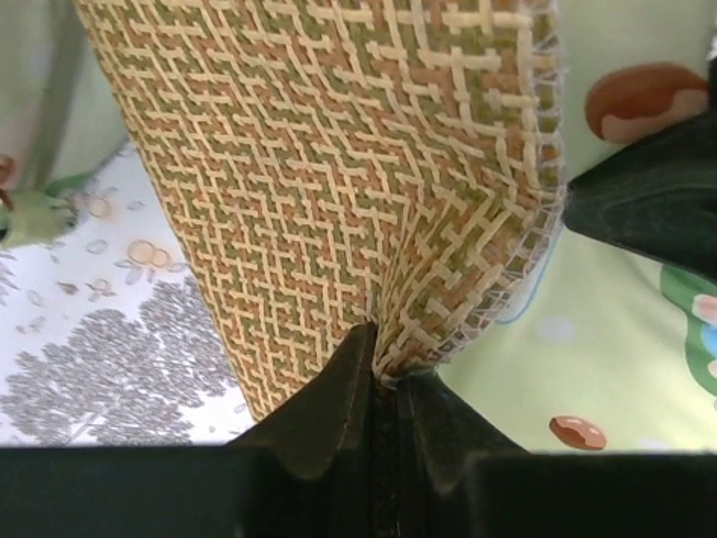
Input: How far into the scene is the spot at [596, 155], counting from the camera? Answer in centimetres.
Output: 9.2 centimetres
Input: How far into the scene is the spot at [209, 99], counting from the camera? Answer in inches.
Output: 5.2 inches
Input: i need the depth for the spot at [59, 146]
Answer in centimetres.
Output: 19.8 centimetres
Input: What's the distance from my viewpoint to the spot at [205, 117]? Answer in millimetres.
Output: 138 millimetres
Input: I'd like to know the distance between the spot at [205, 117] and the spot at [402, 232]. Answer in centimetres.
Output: 5.3 centimetres
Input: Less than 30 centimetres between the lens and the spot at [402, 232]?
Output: yep
